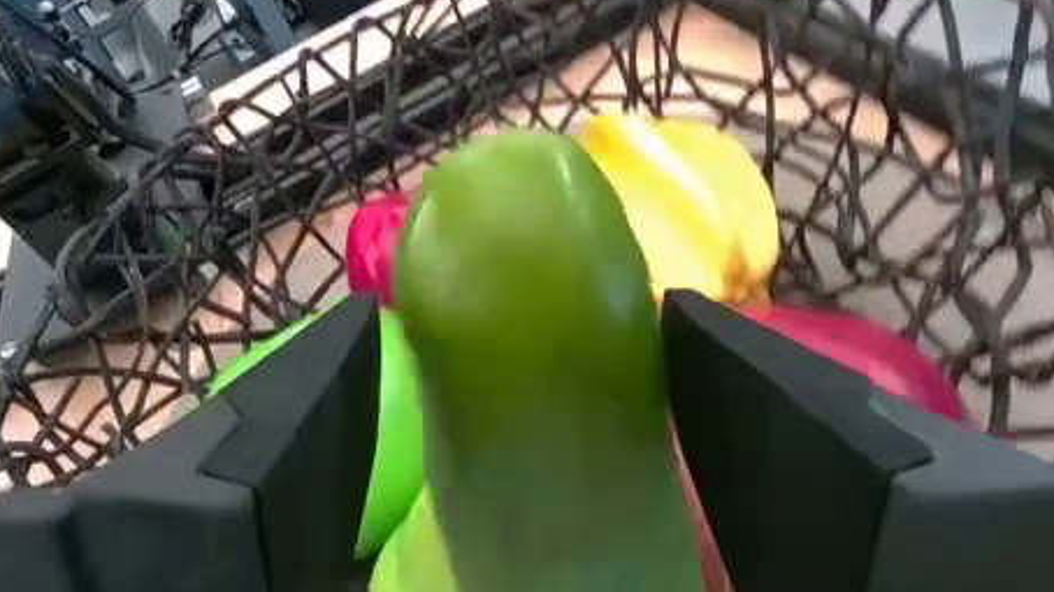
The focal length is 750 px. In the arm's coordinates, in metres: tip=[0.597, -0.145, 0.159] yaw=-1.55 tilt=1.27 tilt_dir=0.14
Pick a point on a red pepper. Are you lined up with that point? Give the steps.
Red pepper: pixel (374, 230)
Where the gripper would land if lowered straight down: (528, 328)
Offset right in the image ≈ -0.073 m
Offset up in the image ≈ 0.135 m
Image right, in the arm's axes = (cos(yaw), sin(yaw)) = (cos(-1.55), sin(-1.55)) = (0.021, -1.000)
Image up, in the arm's axes = (-sin(yaw), cos(yaw)) = (1.000, 0.021)
Move = offset right × image right + offset up × image up = -0.073 × (0.021, -1.000) + 0.135 × (1.000, 0.021) = (0.133, 0.076) m
Goal = tip + move = (0.597, -0.145) + (0.133, 0.076) = (0.730, -0.069) m
Distance to move = √(0.133² + 0.076²) = 0.153 m
Lined up (within 0.02 m)? 0.153 ≥ 0.02, so no
